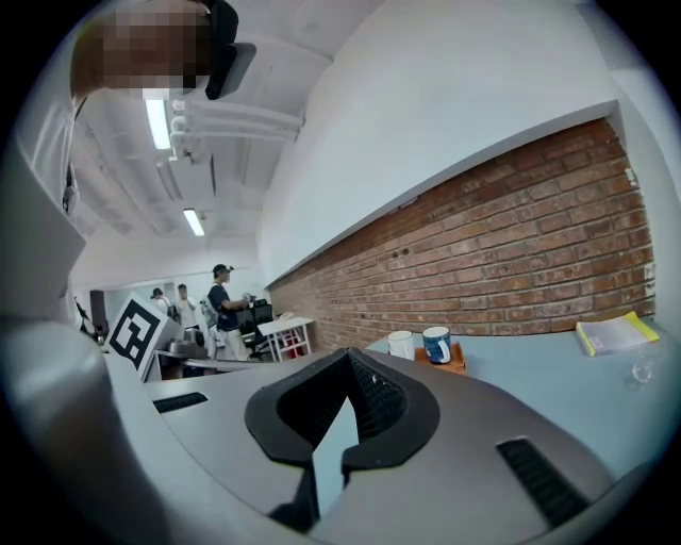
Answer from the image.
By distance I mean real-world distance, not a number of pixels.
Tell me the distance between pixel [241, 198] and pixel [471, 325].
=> ~376cm
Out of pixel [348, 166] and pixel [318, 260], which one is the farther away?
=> That's pixel [318, 260].
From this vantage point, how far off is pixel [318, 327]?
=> It's about 178cm away.
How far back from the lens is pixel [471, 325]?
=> I'd estimate 55cm.
